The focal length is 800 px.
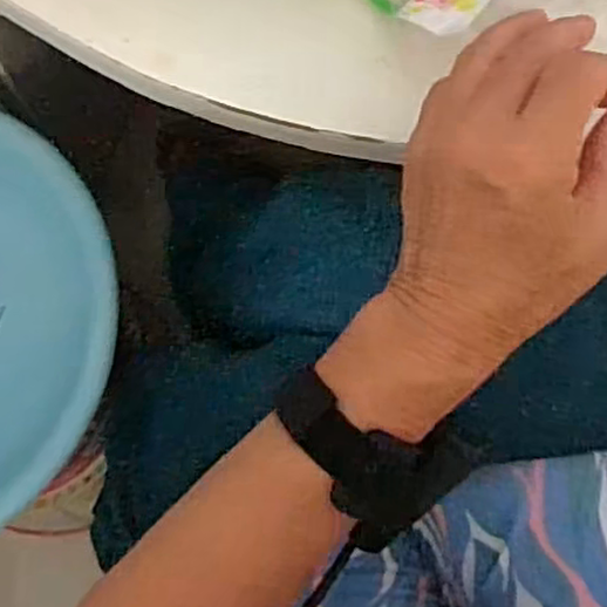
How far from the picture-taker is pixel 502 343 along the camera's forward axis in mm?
327

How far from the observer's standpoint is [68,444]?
59.7 cm

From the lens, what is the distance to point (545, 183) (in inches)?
11.54

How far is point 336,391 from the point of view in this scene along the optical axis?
1.086 ft

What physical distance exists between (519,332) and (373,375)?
0.058 m

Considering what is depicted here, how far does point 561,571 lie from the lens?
1.465 feet

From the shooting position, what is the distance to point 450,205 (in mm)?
313

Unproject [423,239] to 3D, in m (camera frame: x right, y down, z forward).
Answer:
(0.047, -0.028, 0.333)

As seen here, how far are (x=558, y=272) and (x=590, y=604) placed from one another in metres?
0.211

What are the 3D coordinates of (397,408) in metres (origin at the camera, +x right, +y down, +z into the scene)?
(0.035, 0.039, 0.331)

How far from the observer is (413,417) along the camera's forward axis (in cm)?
33.5

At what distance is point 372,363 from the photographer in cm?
32.8

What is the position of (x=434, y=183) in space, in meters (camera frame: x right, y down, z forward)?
(0.051, -0.049, 0.322)

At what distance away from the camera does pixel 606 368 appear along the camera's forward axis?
45.1 centimetres
